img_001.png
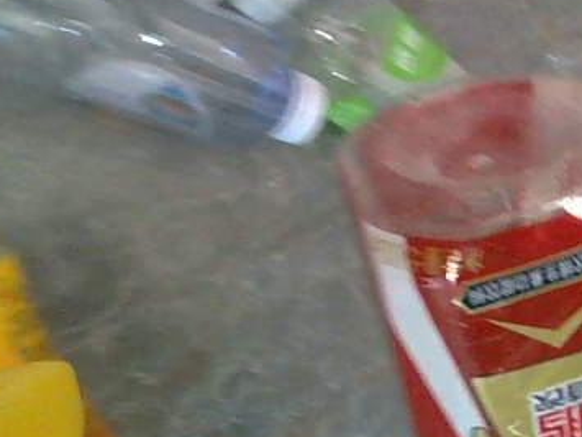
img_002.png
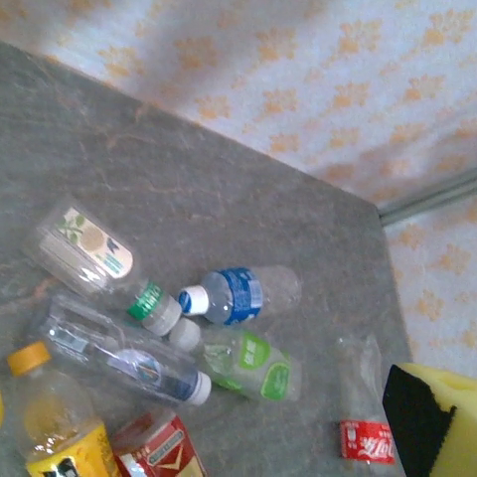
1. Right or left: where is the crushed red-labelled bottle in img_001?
right
